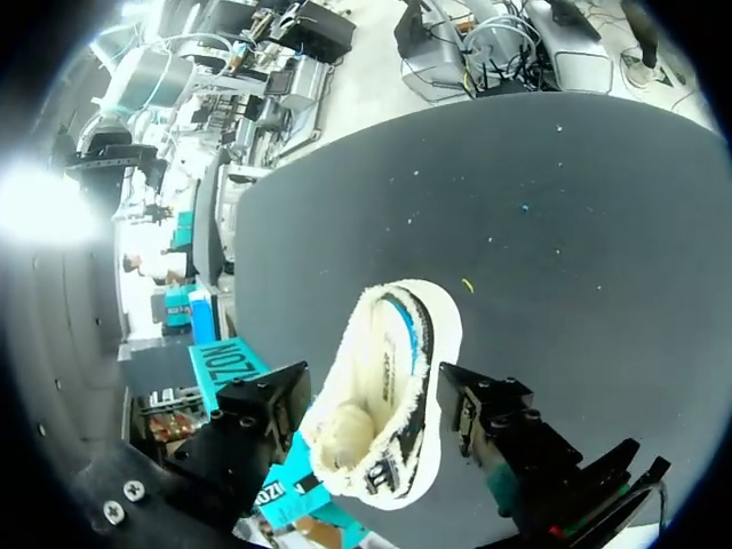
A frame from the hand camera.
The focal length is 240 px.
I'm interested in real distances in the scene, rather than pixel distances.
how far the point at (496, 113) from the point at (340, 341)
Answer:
0.278 m
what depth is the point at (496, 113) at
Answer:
0.134 m
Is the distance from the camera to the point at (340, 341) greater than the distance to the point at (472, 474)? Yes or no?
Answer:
Yes
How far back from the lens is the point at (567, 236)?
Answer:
0.115 m
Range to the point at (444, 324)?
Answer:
0.156 m
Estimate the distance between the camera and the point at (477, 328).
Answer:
0.165 m
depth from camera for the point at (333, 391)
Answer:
0.163 m
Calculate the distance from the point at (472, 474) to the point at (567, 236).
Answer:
0.222 m
